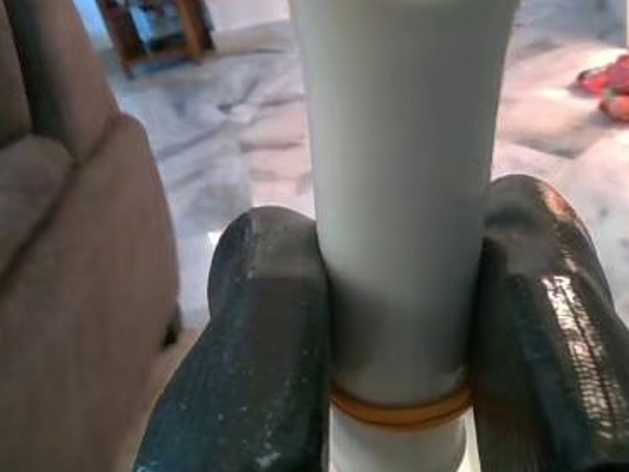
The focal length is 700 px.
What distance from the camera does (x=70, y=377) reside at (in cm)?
88.5

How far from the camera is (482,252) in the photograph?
0.084 meters

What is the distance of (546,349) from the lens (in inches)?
2.53

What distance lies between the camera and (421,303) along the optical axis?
3.22 inches

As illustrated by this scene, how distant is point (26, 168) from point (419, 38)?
35.88 inches

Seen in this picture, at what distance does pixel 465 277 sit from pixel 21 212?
33.49 inches

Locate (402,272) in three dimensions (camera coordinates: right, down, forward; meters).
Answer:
(0.010, 0.004, 0.079)

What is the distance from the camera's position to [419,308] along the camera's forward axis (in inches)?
3.24

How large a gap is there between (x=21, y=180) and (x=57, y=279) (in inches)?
5.13

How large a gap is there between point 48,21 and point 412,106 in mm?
1026

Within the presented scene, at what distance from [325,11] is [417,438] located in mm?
61

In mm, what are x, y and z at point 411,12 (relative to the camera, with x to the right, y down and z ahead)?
(9, -20, 61)

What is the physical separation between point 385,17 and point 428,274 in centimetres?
3.1

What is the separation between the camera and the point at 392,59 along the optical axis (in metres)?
0.064

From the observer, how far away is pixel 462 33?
6.2 cm

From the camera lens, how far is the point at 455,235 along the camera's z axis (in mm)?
77

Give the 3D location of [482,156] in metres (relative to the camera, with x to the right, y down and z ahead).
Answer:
(0.018, -0.009, 0.074)

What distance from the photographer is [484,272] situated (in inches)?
3.22
